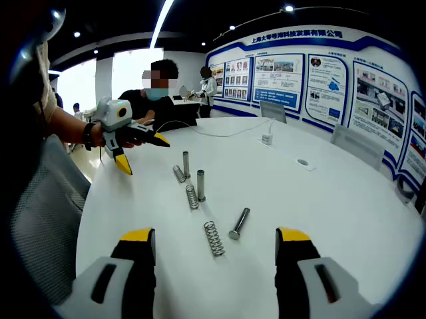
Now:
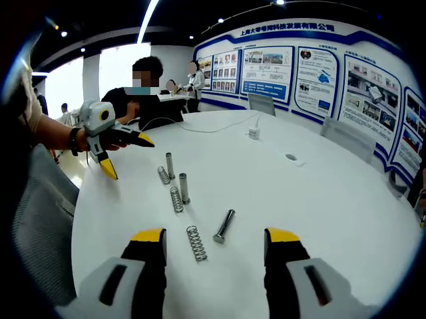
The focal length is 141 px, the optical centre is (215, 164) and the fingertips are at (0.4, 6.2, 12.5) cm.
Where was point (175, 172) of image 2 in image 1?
[191, 171]
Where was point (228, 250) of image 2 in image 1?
[243, 247]
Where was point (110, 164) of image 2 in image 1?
[125, 159]
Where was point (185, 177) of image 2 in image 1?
[203, 174]
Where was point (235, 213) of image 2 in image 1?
[250, 212]
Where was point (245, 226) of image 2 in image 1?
[259, 224]
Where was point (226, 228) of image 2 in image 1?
[242, 225]
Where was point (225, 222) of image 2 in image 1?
[240, 219]
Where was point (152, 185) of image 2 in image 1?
[166, 182]
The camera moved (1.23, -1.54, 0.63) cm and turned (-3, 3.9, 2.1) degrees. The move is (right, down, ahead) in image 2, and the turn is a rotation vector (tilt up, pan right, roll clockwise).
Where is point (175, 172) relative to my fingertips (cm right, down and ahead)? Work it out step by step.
In image 1: (191, 171)
Lens distortion: small
With the camera's turn undone = (191, 171) rotated by (3, -3.9, -2.1) degrees = (181, 165)
Shift in y = 165 - 172 = -7 px, too small to triangulate
Depth ≈ 30.9 cm
Right of the camera ≈ -9.1 cm
Down from the camera ≈ 1.9 cm
From the fingertips = (right, down, depth) - fingertips = (-9.1, 1.9, 30.9) - (0.4, 6.2, 12.5) = (-9.5, -4.3, 18.4) cm
Is that point where the fingertips would close? no
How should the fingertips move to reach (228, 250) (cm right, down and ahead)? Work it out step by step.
In image 1: (243, 247)
Lens distortion: too large to triangulate
Depth ≈ 16.3 cm
Right of the camera ≈ 1.7 cm
Down from the camera ≈ 11.7 cm
From the fingertips = (right, down, depth) - fingertips = (1.7, 11.7, 16.3) - (0.4, 6.2, 12.5) = (1.3, 5.5, 3.8) cm
Is that point where the fingertips would close? no
